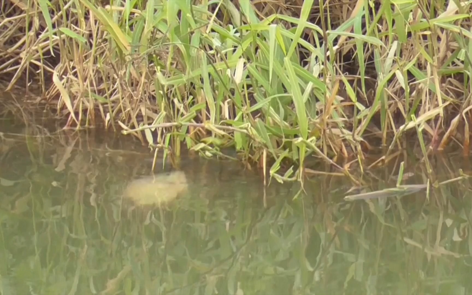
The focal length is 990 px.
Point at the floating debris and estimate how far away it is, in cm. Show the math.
Location: (388, 192)
Edges: (344, 198), (426, 186)
Span in pixels = √((426 − 344)² + (198 − 186)²) = 83 px
Real span ≈ 30.0 cm
Depth = focal length × real span / span in pixels = 990 × 30.0 / 83 = 357.8 cm
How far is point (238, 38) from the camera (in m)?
3.710
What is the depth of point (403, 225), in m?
3.404
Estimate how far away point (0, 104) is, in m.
4.884
